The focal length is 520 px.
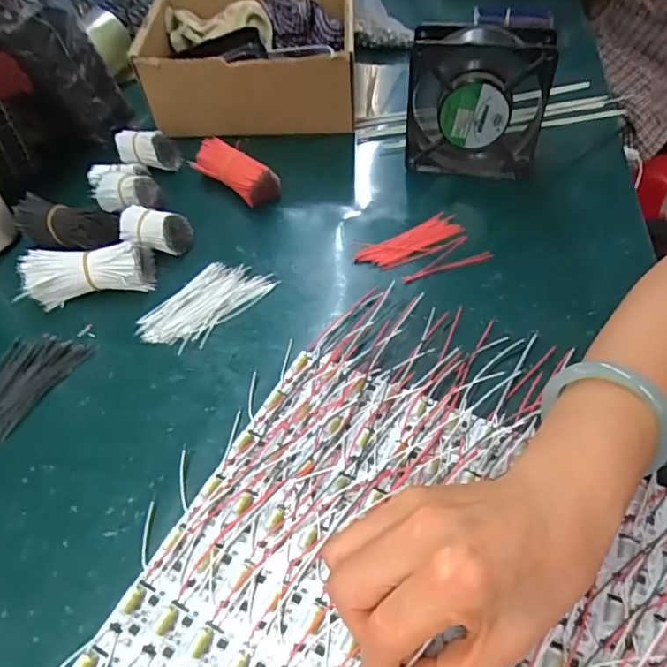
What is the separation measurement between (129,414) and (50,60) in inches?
13.35

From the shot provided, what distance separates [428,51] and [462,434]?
12.22 inches

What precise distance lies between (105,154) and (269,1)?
23.5cm

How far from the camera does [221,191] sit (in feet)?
1.655

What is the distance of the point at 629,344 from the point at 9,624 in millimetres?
366

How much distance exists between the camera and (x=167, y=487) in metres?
0.316

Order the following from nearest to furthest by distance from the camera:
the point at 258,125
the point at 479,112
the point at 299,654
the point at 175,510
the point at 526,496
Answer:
the point at 526,496 → the point at 299,654 → the point at 175,510 → the point at 479,112 → the point at 258,125

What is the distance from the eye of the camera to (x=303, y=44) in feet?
1.878

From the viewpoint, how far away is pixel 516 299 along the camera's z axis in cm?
40.4

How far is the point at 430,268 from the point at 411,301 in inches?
1.81

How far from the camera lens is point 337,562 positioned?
0.766ft

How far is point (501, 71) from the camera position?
0.432m

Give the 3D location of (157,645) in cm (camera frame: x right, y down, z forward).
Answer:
(-8.8, 15.6, 25.8)

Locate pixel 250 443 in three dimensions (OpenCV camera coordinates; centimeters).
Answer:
(-5.2, 7.0, 32.7)

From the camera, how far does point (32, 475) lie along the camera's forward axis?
32.3 cm

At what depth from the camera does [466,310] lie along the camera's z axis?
398 mm

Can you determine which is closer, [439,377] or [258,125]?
[439,377]

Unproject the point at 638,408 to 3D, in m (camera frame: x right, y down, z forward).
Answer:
(0.151, 0.037, 0.252)

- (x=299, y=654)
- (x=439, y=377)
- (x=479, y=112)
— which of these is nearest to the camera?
(x=299, y=654)

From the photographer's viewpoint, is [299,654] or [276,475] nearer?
[299,654]

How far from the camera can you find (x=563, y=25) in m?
0.811

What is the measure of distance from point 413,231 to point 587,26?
0.639 metres
